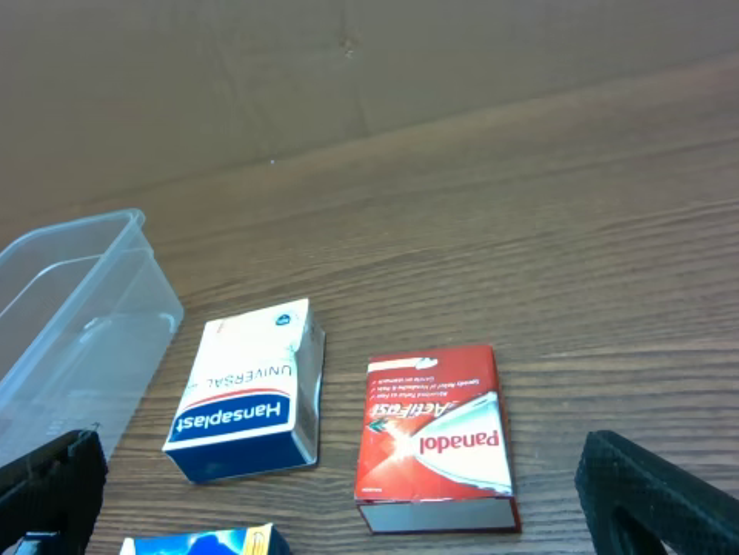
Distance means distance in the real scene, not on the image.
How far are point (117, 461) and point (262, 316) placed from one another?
133 millimetres

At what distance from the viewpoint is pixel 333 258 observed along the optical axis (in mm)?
430

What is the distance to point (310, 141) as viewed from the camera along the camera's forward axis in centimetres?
62.9

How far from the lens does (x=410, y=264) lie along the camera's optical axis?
397 millimetres

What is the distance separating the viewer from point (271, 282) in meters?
0.425

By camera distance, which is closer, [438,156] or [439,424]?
[439,424]

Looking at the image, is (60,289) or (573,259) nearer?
(573,259)

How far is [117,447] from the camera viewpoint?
325mm

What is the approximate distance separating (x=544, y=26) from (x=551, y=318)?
1.186 feet

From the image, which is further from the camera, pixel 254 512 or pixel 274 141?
pixel 274 141

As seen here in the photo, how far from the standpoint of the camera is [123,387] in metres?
0.335

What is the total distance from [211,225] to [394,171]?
207mm

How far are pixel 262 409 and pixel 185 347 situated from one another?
0.492ft

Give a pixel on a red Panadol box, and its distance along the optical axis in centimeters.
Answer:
(434, 438), 23.5 centimeters

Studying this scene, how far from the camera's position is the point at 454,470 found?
0.220 metres

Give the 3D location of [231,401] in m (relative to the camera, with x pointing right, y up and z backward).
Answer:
(-0.078, -0.070, -0.277)

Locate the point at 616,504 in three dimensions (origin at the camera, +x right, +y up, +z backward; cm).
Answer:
(4.1, -3.7, -8.5)

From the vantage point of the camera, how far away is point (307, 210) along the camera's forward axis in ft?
1.673
